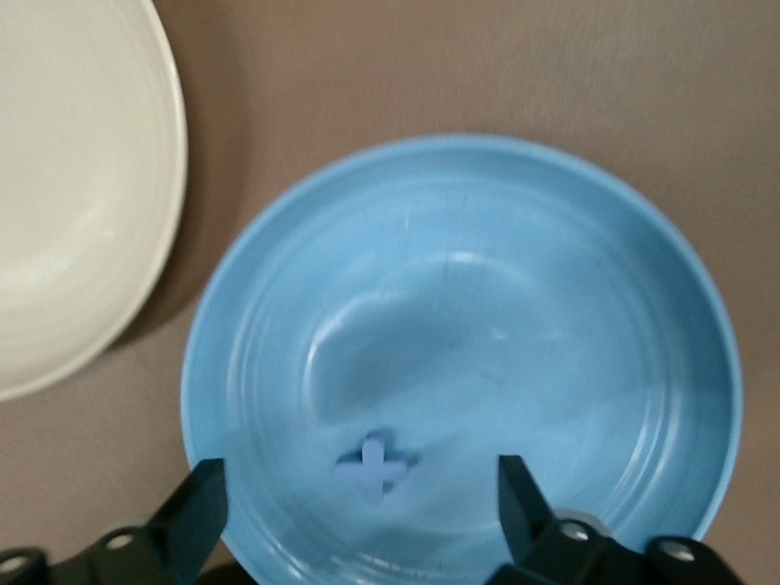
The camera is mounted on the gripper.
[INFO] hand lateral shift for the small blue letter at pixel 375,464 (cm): right by 0.4
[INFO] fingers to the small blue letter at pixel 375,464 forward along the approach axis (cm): 2.2
